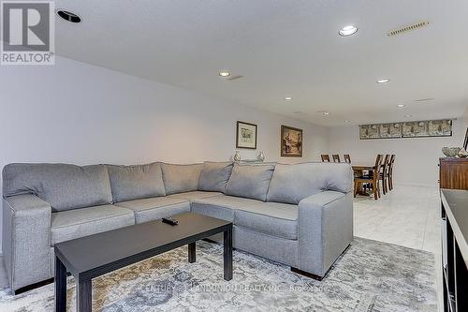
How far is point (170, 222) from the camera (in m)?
1.91
